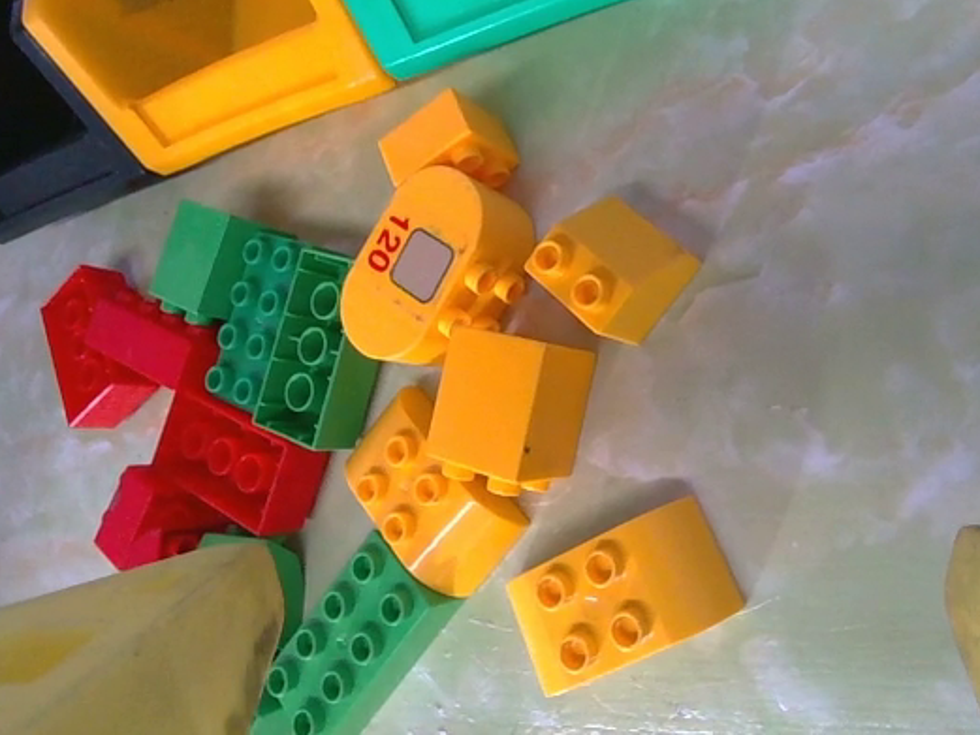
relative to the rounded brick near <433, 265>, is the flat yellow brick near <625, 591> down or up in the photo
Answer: Down
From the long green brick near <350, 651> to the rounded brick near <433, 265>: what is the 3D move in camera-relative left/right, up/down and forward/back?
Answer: Right: 2.4 cm, up: 11.4 cm and forward: 0.3 cm
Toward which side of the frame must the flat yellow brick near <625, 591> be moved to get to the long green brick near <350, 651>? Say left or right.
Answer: Left
